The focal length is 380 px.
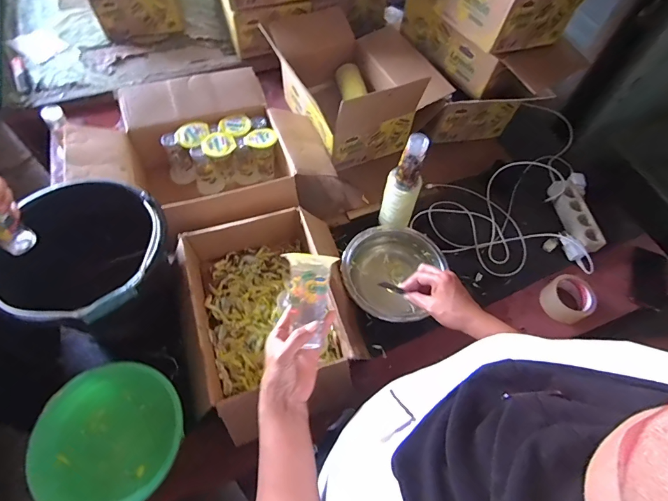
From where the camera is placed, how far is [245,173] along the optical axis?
0.977m

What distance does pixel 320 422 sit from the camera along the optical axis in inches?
28.37

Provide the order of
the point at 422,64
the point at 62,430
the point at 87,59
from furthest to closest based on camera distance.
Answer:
the point at 87,59
the point at 422,64
the point at 62,430

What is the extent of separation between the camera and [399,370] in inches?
30.93

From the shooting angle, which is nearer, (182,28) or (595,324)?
(595,324)

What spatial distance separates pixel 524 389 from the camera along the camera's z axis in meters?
0.275

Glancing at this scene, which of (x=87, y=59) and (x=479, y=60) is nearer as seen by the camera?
(x=479, y=60)

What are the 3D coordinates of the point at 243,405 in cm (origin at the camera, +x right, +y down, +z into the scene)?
(-16.1, 27.4, 67.2)

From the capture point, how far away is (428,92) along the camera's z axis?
93.9 centimetres

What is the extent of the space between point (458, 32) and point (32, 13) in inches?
51.46

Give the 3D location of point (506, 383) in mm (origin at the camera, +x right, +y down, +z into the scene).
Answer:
(129, 99, 283)

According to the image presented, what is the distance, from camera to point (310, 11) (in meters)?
1.117

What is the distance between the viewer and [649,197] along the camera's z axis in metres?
1.151

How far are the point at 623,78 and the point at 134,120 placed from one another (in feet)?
4.298

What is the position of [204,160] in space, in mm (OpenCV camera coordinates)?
(-303, -211, 890)

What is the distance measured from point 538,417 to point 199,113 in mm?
958

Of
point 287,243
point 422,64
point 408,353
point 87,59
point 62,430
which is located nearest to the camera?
point 62,430

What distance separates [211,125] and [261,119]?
12.0 centimetres

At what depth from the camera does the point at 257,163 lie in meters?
0.949

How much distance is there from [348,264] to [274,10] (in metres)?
0.776

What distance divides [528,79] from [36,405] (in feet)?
4.648

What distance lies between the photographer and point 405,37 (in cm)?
108.5

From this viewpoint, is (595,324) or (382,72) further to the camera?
(382,72)
